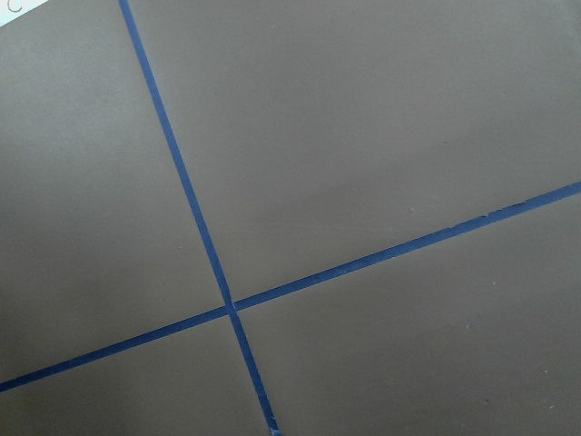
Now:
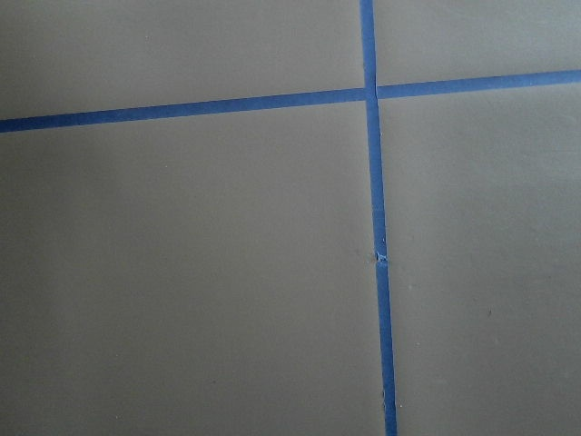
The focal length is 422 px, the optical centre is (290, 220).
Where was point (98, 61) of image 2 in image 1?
[50, 331]
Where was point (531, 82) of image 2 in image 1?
[346, 270]
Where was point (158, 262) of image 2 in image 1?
out of view
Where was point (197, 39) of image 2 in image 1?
[106, 301]
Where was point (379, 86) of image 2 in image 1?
[234, 302]
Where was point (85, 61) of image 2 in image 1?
[42, 333]
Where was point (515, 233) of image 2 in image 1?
[373, 391]
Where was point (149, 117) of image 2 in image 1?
[89, 362]
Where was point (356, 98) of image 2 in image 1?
[220, 315]
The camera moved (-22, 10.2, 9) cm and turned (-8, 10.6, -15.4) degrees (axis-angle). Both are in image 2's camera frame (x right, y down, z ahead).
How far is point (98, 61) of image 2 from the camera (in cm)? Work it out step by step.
Match in image 1: (50, 331)
Lens distortion: small
Without the rotation = (50, 331) rotated by (8, -10.6, 15.4) degrees = (-77, 195)
Shift in x = -77 − 98 = -175 px
Pixels from centre = -77 − 290 = -367 px
Depth = (focal length × move right − pixels from centre × move ahead) / shift = (422 × (-22) − (-367) × 9) / (-175) = (-9284 − (-3303)) / (-175) = -5981 / (-175) = 34.2 cm
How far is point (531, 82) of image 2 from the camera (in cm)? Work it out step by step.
Match in image 1: (346, 270)
Lens distortion: small
Without the rotation = (346, 270) rotated by (8, -10.6, 15.4) degrees = (261, 214)
Shift in x = 261 − 531 = -270 px
Pixels from centre = 261 − 290 = -29 px
Depth = (focal length × move right − pixels from centre × move ahead) / shift = (422 × (-22) − (-29) × 9) / (-270) = (-9284 − (-261)) / (-270) = -9023 / (-270) = 33.4 cm
